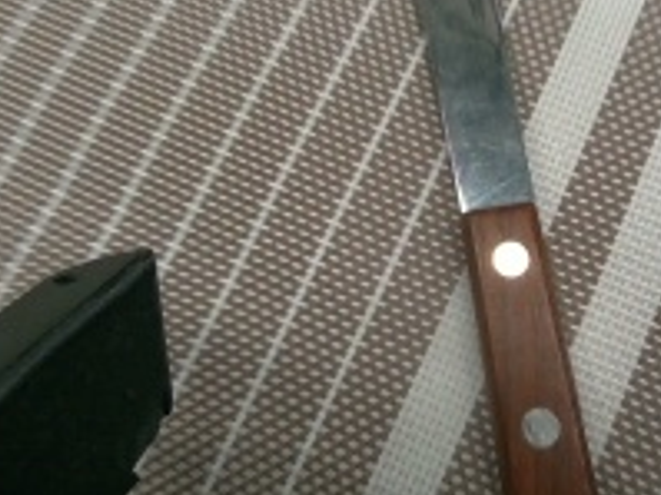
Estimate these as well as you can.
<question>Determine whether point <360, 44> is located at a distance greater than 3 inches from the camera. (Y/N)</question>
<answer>Y</answer>
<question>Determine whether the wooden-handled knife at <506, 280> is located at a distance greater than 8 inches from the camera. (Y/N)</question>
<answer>N</answer>
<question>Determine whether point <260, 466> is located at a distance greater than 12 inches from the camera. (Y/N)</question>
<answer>N</answer>
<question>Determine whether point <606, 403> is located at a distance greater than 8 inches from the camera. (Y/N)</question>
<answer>N</answer>
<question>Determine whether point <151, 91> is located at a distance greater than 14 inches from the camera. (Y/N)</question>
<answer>N</answer>
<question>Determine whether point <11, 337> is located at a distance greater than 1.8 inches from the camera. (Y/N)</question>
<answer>Y</answer>
